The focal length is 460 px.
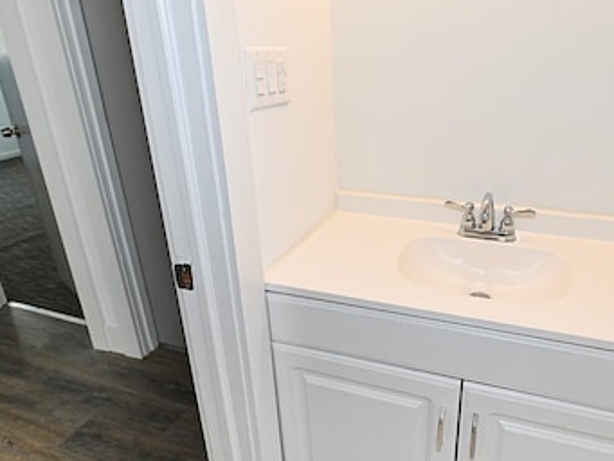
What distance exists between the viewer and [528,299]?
1.15 metres

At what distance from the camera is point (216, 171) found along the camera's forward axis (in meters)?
0.89

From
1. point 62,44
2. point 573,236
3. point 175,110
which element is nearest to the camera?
point 175,110

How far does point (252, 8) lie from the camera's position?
97cm

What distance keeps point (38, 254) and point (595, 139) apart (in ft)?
11.0

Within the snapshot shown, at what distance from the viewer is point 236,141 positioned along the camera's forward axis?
0.93 metres

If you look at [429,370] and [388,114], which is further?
[388,114]

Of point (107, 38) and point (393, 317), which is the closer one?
point (393, 317)

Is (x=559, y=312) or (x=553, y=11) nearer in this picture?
(x=559, y=312)

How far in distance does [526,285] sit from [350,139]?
0.70 meters

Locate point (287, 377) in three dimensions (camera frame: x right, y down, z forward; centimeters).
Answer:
(-4, 38, 121)

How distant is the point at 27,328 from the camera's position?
8.28ft

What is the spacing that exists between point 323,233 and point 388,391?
1.63 ft

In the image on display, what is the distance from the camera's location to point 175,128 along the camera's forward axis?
2.86ft

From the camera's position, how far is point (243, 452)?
119 cm

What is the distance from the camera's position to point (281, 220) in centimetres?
121

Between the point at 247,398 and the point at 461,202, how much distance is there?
0.82m

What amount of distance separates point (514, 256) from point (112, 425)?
1.58 m

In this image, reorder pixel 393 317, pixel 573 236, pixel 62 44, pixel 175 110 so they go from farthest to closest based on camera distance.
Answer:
pixel 62 44 → pixel 573 236 → pixel 393 317 → pixel 175 110

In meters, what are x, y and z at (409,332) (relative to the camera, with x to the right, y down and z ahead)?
(0.24, 0.23, 1.01)

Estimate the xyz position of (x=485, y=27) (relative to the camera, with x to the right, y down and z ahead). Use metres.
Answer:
(0.49, -0.55, 1.17)

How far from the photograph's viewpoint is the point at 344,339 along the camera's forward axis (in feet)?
3.58

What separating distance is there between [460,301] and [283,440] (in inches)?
26.1
